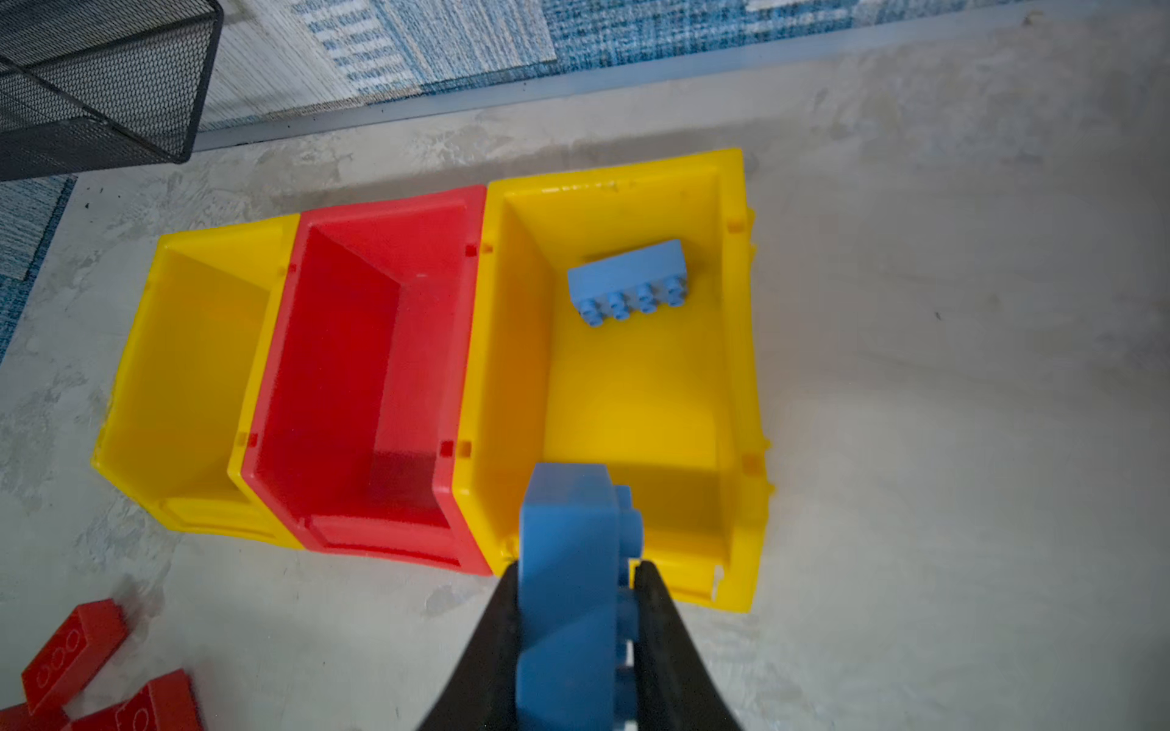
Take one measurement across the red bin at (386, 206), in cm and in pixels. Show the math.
Physical span ≈ 18.1 cm
Edges: (362, 204), (367, 555)
Span in the image = sqrt((367 - 362)^2 + (555 - 204)^2) = 351 px
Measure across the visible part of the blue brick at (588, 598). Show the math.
Physical span ≈ 2.2 cm
Edges: (518, 596), (633, 600)
Span in the image = sqrt((633 - 518)^2 + (600 - 596)^2) = 115 px
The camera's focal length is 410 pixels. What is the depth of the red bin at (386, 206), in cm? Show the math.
Depth = focal length * physical span / span in the image = 410 * 18.1 / 351 = 21.1 cm
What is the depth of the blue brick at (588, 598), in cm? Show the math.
Depth = focal length * physical span / span in the image = 410 * 2.2 / 115 = 7.8 cm
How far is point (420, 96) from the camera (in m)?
0.376
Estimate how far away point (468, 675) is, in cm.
6.4
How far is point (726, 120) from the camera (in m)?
0.265
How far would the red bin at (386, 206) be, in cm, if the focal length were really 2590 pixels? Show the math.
Depth = focal length * physical span / span in the image = 2590 * 18.1 / 351 = 133.6 cm
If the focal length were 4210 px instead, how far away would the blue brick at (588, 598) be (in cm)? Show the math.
Depth = focal length * physical span / span in the image = 4210 * 2.2 / 115 = 80.5 cm
